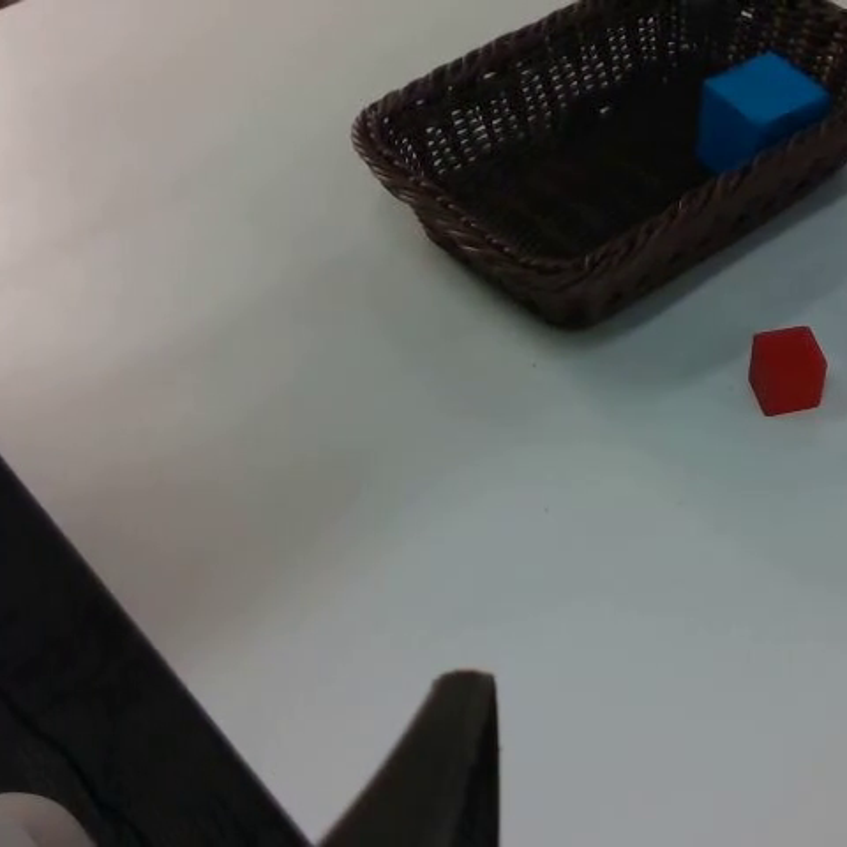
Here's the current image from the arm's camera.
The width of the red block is 3.9 cm.
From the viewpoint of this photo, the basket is 66.1 cm away.
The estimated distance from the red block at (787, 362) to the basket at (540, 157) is 23.4 cm.
